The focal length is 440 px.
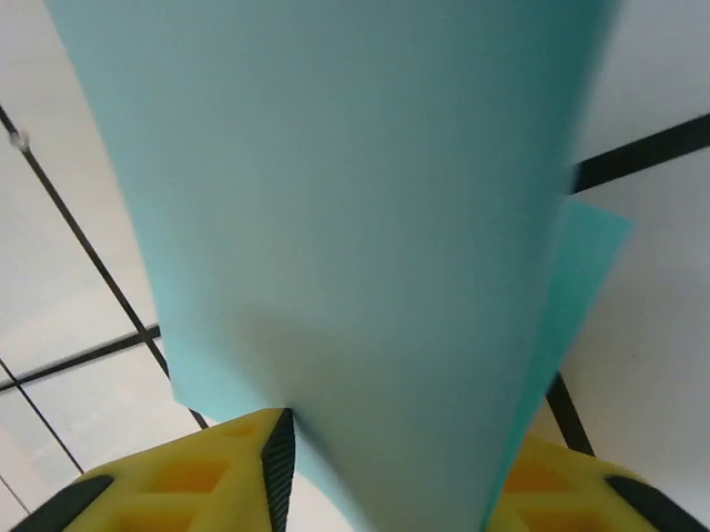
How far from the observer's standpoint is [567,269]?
0.065m

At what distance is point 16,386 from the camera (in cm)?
18.2

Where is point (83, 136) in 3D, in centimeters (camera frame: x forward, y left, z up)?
(10.2, 6.3, 3.1)

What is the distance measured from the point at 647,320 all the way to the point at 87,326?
14.8 centimetres

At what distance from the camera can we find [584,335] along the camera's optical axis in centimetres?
7.2

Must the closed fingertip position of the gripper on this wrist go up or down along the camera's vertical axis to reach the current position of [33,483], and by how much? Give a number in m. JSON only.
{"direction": "down", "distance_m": 0.077}

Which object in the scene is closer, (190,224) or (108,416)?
(190,224)

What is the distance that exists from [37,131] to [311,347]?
8.8 cm

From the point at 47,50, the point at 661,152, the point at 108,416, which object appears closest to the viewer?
the point at 661,152

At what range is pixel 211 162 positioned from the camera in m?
0.089

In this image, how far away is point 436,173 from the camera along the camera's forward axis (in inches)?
2.51

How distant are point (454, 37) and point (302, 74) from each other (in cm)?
2.7

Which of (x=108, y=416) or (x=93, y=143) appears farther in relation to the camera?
(x=108, y=416)

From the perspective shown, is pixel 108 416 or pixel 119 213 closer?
pixel 119 213

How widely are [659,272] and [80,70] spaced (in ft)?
0.383

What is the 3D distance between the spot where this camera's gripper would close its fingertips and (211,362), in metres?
0.047

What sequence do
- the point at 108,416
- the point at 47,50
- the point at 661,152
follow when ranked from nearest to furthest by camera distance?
the point at 661,152 < the point at 47,50 < the point at 108,416

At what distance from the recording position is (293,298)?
0.312ft

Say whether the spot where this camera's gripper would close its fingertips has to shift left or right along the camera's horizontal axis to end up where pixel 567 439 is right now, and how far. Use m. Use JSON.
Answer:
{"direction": "right", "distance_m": 0.039}

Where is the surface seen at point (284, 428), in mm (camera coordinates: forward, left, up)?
(97, 15, -35)

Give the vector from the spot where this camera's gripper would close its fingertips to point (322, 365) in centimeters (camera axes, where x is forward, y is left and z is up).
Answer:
(0.4, 0.8, 1.3)

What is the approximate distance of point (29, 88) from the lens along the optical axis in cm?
10.3

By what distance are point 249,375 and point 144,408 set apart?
0.181ft

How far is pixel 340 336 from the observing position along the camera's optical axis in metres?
0.092

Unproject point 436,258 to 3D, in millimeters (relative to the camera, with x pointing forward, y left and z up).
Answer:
(68, -13, 2)

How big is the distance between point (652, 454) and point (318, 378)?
0.212ft

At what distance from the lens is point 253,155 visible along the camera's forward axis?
0.274 ft
